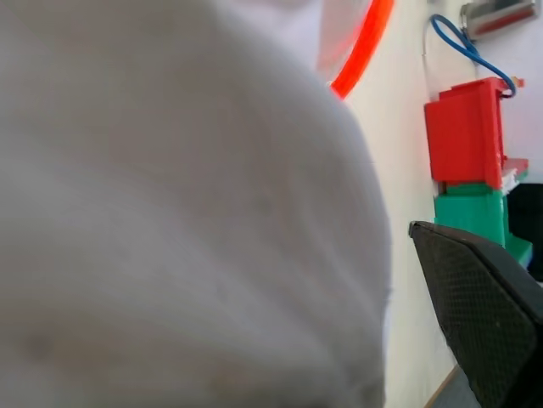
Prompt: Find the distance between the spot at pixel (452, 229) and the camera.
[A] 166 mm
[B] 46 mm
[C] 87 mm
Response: C

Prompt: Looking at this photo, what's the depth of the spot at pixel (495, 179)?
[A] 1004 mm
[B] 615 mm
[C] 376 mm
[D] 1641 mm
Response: C

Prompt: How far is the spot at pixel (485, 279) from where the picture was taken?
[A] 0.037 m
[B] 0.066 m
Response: B

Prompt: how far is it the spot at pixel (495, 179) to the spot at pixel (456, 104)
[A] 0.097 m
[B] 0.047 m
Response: A

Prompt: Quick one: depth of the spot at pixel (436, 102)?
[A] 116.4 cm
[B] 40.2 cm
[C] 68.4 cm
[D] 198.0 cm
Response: B

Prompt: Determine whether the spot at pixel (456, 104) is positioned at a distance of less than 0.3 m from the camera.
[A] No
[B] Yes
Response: A

